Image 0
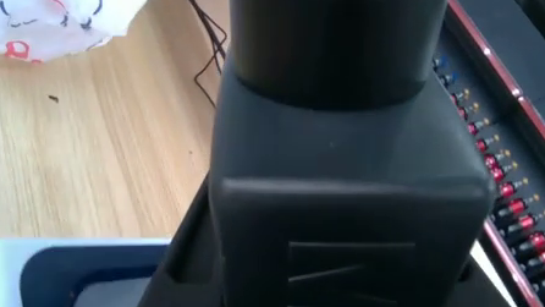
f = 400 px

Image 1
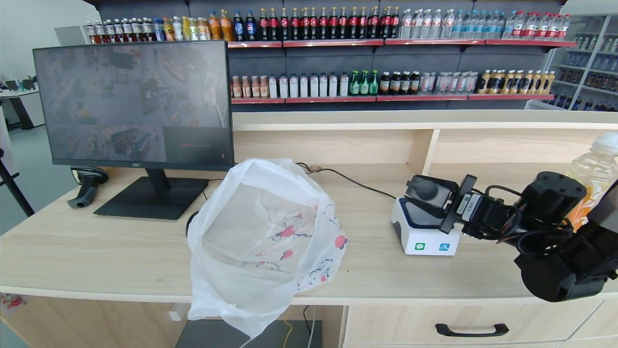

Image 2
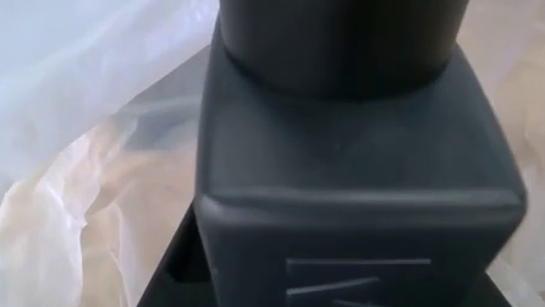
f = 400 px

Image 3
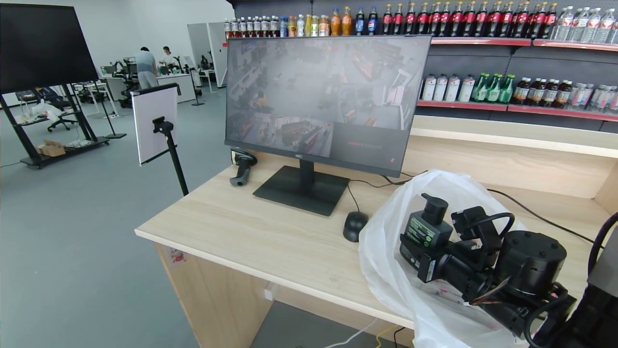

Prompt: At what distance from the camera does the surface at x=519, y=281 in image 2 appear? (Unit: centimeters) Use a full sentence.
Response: The distance between the lens and the surface at x=519, y=281 in image 2 is 11.6 cm.

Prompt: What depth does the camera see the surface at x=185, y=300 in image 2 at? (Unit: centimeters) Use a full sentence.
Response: The depth of the surface at x=185, y=300 in image 2 is 7.7 cm.

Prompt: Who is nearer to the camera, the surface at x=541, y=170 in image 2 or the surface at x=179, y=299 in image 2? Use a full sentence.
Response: Weighing the surface at x=541, y=170 in image 2 against the surface at x=179, y=299 in image 2 for camera distance, the nearer is the surface at x=179, y=299 in image 2.

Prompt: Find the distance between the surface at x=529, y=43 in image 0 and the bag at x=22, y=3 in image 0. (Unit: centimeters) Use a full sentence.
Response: A straight line from the surface at x=529, y=43 in image 0 to the bag at x=22, y=3 in image 0 would be 203.5 cm long.

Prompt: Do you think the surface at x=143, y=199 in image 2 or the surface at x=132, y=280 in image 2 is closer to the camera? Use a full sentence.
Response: Of the surface at x=132, y=280 in image 2 and the surface at x=143, y=199 in image 2, the one nearer the lens is the surface at x=132, y=280 in image 2.

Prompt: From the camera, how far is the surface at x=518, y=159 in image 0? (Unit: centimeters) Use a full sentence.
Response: The camera depth at the surface at x=518, y=159 in image 0 is 156.8 cm.

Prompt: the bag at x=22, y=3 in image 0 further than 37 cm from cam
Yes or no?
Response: no

